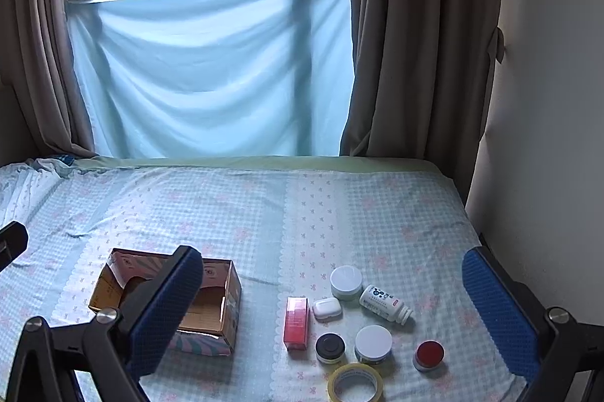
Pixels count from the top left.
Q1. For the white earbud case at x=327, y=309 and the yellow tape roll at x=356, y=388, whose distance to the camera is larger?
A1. The white earbud case sits farther back.

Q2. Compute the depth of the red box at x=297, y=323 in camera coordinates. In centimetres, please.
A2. Somewhere near 52.9cm.

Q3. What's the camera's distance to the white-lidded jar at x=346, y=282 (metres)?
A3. Around 0.615m.

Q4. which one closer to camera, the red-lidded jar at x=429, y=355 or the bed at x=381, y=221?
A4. It looks like the red-lidded jar is nearer.

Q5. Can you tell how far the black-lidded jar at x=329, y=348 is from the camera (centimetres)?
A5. It's about 48.6cm away.

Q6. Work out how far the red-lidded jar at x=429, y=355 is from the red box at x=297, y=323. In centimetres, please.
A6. Around 25.9cm.

